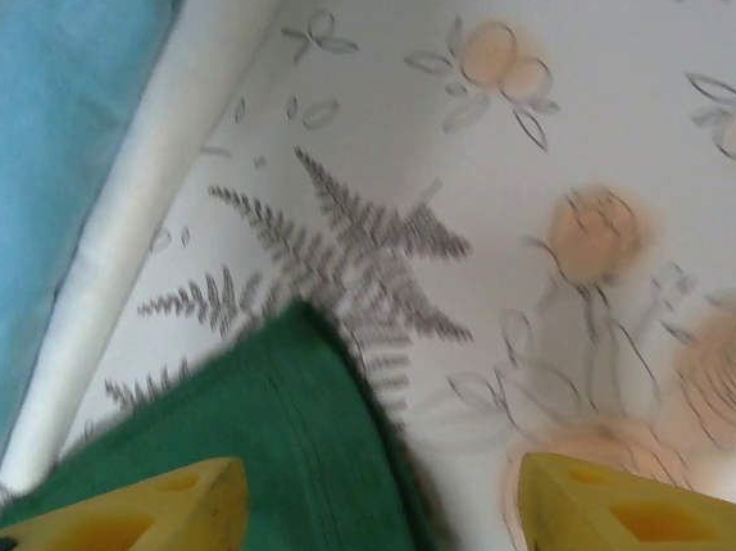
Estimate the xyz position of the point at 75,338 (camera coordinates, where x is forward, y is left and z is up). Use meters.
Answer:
(0.140, 0.082, -0.018)

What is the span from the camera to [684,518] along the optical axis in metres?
0.07

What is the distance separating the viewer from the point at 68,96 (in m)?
0.10

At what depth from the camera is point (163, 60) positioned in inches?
4.24

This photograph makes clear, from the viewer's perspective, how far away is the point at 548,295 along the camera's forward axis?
0.342ft

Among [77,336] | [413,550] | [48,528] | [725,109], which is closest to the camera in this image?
[48,528]

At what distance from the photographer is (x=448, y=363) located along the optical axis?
4.46 inches

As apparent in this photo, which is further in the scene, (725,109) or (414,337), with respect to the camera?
(414,337)

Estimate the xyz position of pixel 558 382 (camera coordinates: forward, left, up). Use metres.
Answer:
(0.104, -0.040, -0.023)

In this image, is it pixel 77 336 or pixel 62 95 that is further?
pixel 77 336

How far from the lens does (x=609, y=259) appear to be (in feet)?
0.33

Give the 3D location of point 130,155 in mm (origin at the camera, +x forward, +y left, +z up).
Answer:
(116, 55, 28)

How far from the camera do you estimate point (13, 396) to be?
134mm

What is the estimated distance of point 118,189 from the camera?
0.12 metres

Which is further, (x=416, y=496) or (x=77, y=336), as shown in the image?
(x=77, y=336)

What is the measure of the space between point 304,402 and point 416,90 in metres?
0.08

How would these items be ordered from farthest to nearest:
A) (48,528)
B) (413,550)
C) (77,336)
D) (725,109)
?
1. (77,336)
2. (413,550)
3. (725,109)
4. (48,528)

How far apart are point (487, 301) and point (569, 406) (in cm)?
2.8

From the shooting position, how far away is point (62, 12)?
0.10 meters

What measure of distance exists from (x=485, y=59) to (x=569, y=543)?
0.304 ft

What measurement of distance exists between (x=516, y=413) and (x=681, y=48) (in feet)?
0.26

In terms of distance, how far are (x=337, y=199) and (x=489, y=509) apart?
8.0 centimetres

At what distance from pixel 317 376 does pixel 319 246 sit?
3.2cm
